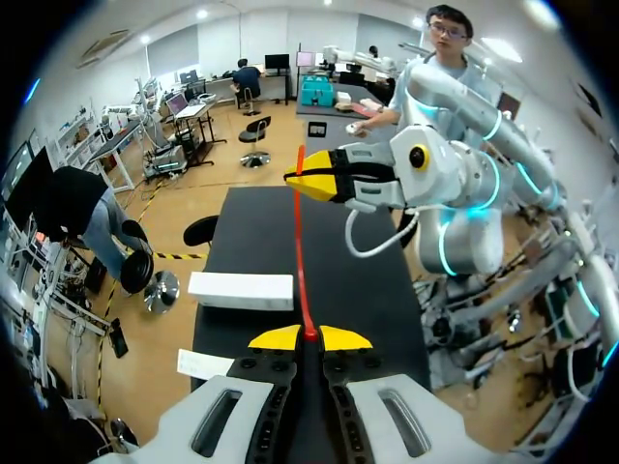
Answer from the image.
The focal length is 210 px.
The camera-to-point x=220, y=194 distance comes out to 77.8 inches.
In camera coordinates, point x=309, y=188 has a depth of 7.5 inches.
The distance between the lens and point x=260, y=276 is 19.5 inches.
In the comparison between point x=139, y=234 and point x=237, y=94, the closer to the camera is point x=139, y=234.
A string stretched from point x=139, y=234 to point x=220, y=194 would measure 44.9 inches.
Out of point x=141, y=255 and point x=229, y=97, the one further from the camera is point x=229, y=97.
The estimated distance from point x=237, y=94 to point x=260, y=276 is 152.6 inches.
